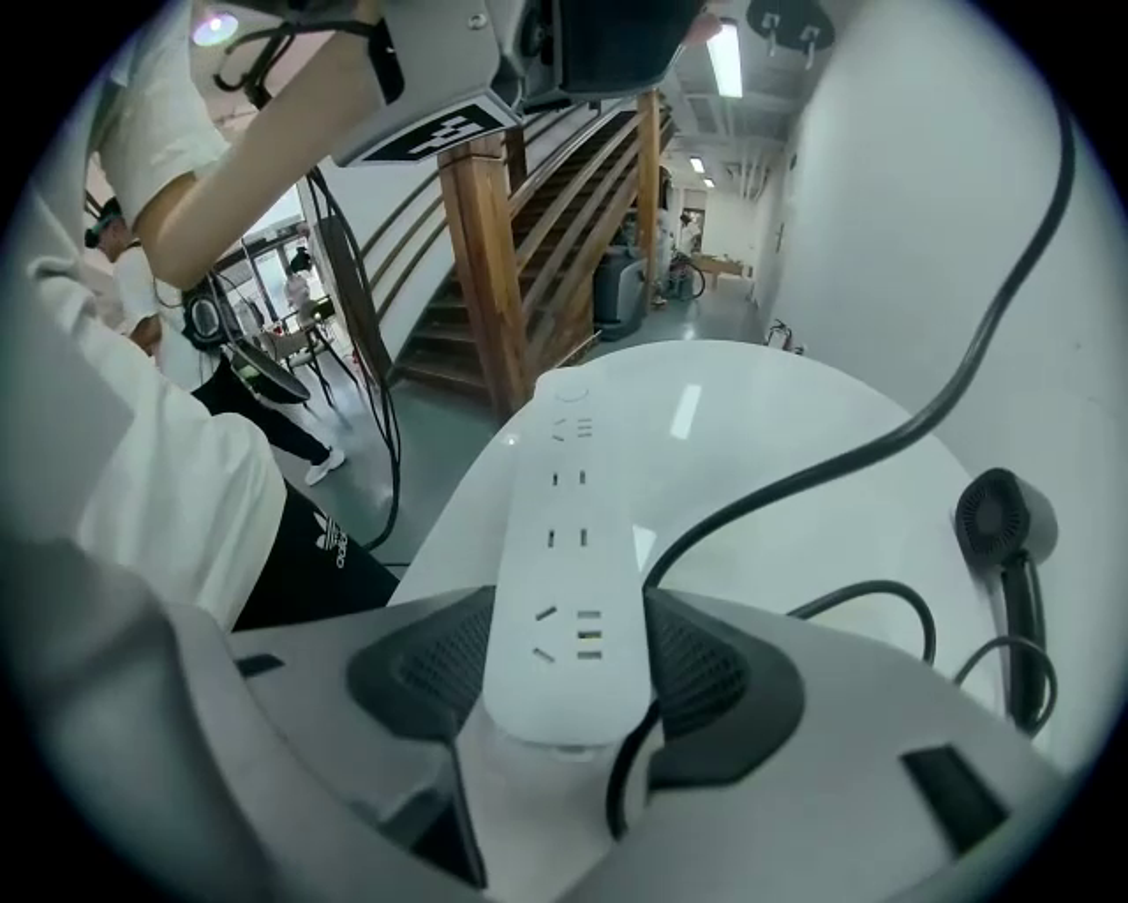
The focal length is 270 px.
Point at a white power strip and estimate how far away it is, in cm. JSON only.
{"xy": [566, 660], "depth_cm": 7.8}
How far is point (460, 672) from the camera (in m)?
0.070
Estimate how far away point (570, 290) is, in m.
1.462
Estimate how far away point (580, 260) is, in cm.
143.1
